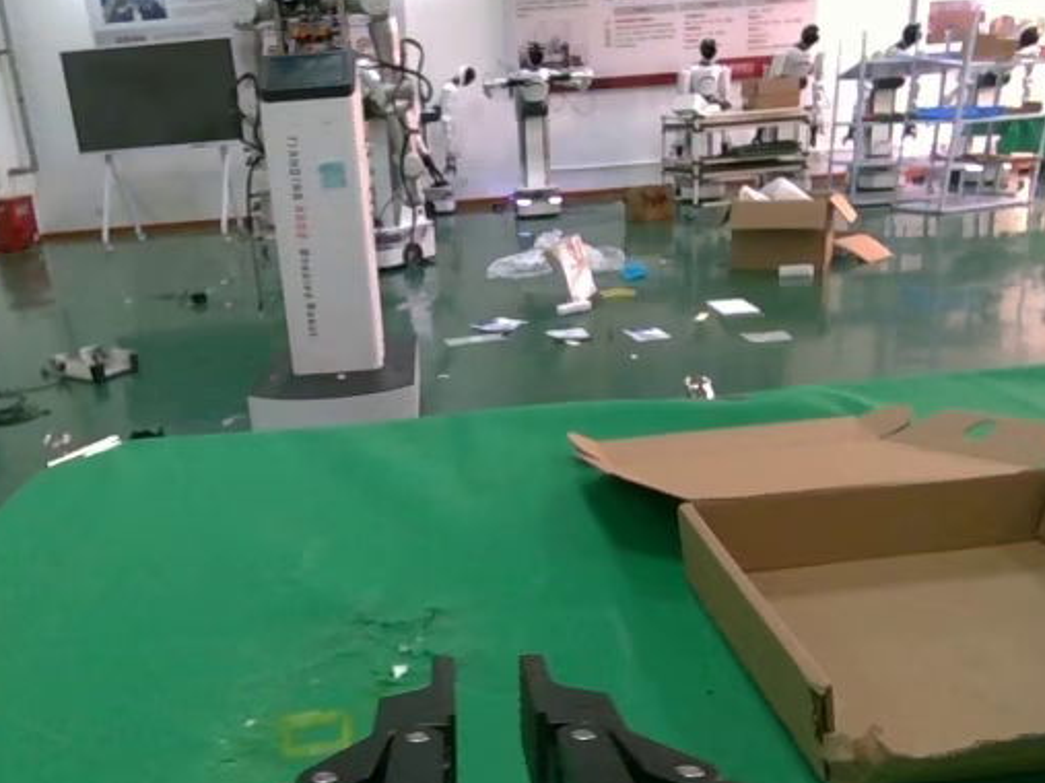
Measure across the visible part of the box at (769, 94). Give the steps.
Actual size ≈ 39.2 cm
Endpoints: (743, 94), (800, 94)
Apparent size = 800 - 743 = 57 px
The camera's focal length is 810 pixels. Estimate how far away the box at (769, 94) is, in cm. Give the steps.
Distance = focal length * actual size / apparent size = 810 * 39.2 / 57 = 557.1 cm
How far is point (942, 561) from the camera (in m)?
0.51
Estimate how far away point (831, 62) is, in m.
6.05
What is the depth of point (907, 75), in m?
5.23
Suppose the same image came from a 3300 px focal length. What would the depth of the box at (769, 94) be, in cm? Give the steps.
Distance = focal length * actual size / apparent size = 3300 * 39.2 / 57 = 2269.5 cm
